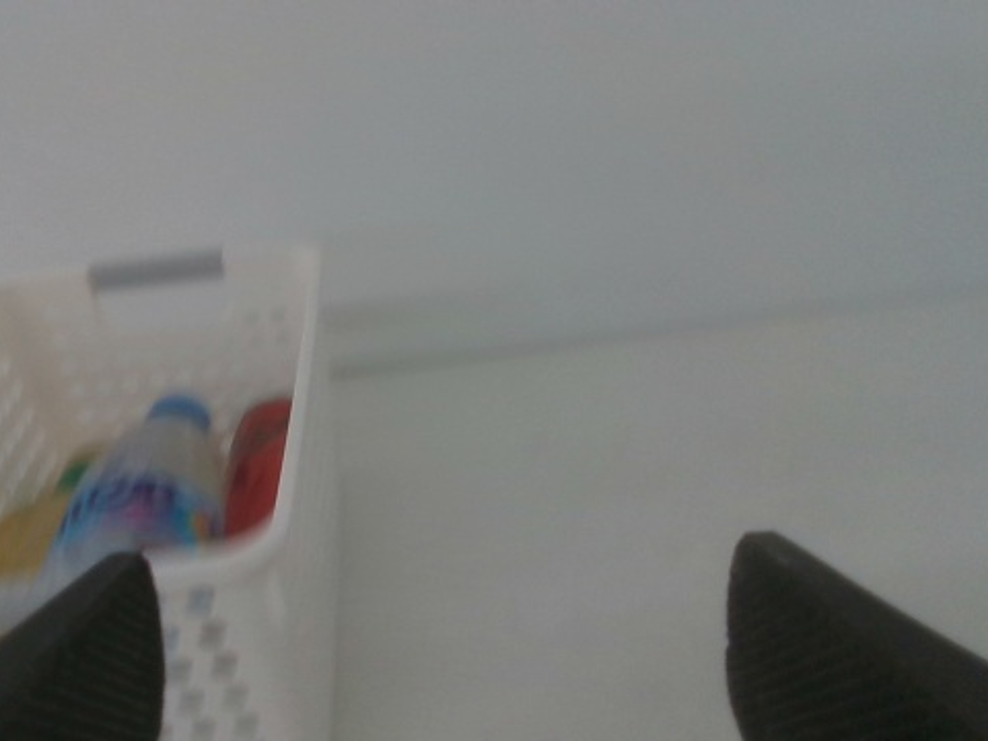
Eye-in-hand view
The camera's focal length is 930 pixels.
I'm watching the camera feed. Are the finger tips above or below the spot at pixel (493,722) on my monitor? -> The finger tips appear above the spot at pixel (493,722) in the photo.
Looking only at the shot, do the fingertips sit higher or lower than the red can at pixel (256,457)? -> The fingertips are lower in the shot.
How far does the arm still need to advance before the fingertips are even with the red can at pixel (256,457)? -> Looks like 302 mm.
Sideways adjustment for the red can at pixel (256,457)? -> 80 mm to the left, more or less.
